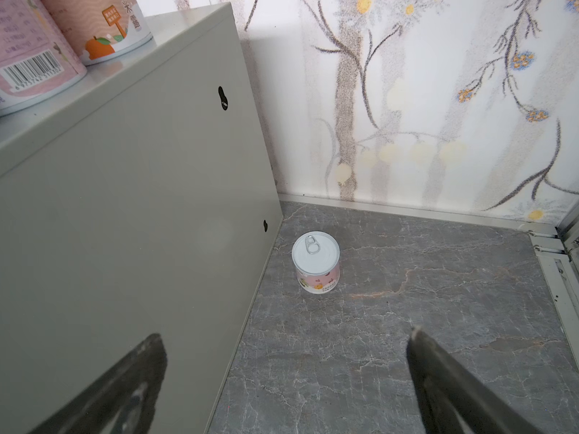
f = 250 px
### Does the pink-labelled can @ x=316, y=263 measure wider than 45 mm across?
Yes.

### What depth does the camera see the pink-labelled can @ x=316, y=263 at? I need it in millimeters.
378

